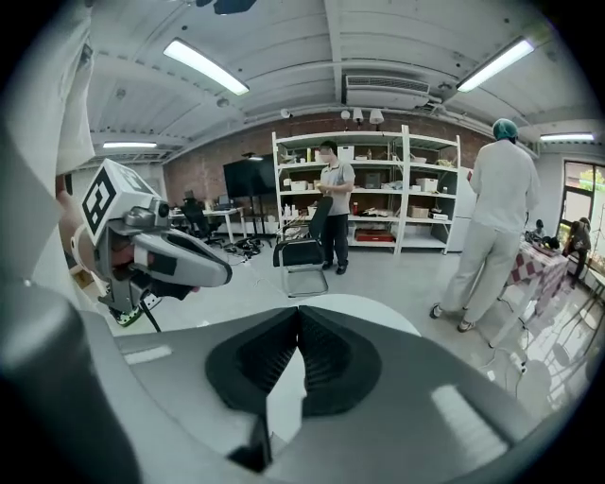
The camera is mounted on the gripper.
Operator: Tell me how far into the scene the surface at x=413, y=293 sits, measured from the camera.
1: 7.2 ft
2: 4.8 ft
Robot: 2: 4.8 ft
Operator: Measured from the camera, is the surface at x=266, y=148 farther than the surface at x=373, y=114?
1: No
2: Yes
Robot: 2: Yes
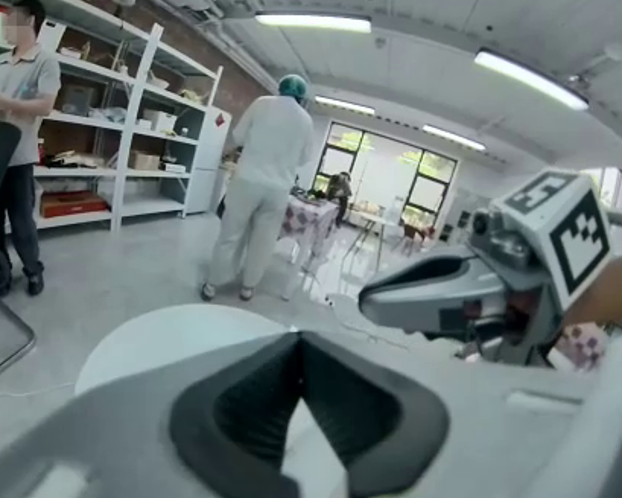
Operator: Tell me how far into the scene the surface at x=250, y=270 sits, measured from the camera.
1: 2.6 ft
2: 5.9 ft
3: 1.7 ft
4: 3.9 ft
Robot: 2: 5.9 ft
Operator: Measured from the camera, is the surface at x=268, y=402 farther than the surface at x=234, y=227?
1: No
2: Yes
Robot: 1: No
